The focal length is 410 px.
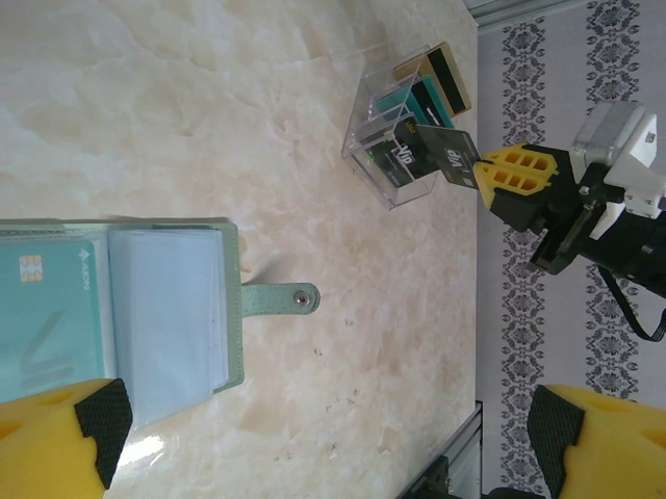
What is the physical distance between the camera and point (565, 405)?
81 millimetres

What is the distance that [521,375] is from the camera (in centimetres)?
72.9

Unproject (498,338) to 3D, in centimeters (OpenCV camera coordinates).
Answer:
(31.8, 15.7, 75.1)

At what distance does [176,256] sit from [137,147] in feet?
0.197

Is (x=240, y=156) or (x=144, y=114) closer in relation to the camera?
(x=144, y=114)

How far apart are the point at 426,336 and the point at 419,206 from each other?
0.560ft

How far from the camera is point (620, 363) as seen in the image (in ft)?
2.119

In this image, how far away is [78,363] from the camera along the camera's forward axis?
0.181 meters

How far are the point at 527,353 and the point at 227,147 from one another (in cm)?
67.3

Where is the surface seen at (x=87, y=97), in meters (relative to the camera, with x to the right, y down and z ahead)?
(-0.112, -0.074, 0.191)

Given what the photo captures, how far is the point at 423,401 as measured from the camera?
532 millimetres

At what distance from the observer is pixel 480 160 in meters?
0.340

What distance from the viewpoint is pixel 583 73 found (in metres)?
0.681

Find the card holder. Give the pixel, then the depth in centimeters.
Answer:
[172, 312], 22.1 centimeters

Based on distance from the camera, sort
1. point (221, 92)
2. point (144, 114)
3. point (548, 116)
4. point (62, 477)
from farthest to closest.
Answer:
point (548, 116) > point (221, 92) > point (144, 114) > point (62, 477)

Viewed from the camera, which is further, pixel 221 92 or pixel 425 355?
pixel 425 355

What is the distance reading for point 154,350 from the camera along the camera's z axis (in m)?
0.211

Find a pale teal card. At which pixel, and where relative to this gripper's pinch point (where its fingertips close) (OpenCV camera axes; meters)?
[48, 312], offset (-0.119, -0.009, 0.078)

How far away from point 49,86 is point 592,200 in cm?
30.4
